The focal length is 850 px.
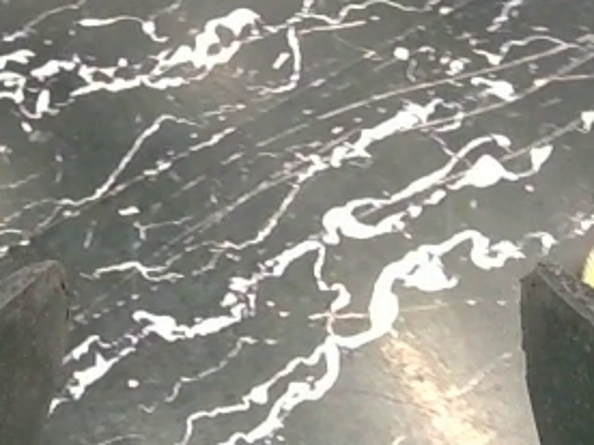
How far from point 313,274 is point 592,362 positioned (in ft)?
0.987

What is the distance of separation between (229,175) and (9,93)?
0.133m

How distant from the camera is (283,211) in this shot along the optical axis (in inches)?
16.72

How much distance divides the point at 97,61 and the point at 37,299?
13.75 inches

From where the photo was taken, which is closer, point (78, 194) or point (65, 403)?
point (65, 403)

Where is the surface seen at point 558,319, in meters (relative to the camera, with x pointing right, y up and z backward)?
(0.040, -0.014, -0.128)

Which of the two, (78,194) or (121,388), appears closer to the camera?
(121,388)

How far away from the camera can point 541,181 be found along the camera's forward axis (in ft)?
1.381

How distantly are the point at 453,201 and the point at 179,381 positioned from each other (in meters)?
0.159

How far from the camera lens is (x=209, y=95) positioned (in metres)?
0.449

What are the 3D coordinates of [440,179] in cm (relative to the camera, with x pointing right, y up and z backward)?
(7.2, 2.2, -42.4)

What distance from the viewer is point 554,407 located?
131mm

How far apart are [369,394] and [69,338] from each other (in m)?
0.145

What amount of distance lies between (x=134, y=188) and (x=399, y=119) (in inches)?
5.56

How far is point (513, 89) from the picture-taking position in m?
0.439

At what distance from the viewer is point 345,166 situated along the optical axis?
43.1cm

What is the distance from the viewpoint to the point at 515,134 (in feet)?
1.412

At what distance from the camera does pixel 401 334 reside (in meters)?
0.400

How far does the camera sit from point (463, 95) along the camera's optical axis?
0.439 m

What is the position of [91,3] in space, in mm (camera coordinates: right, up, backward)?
(-117, 125, -474)

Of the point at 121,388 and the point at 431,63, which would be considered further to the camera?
the point at 431,63
